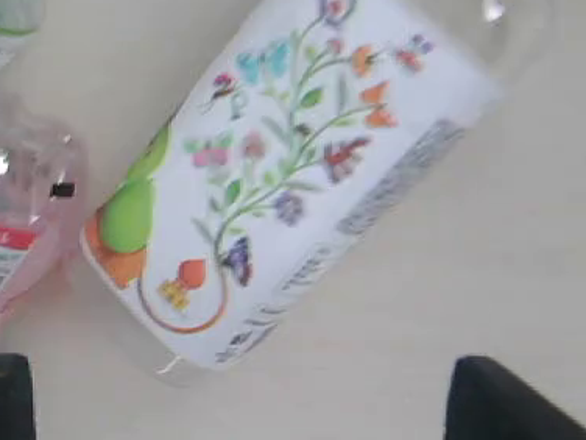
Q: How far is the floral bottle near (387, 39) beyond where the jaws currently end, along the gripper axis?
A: 7.8 centimeters.
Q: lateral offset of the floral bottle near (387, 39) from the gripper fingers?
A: 3.6 centimeters to the right.
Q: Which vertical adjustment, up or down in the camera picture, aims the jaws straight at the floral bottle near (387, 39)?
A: Up.
